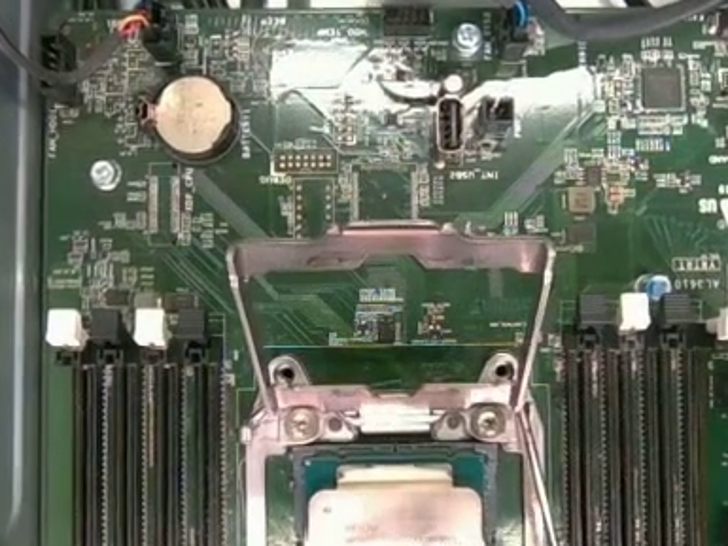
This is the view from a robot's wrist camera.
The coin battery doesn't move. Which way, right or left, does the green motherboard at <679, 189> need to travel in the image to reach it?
left
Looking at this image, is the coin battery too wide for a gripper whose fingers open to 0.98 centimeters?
yes
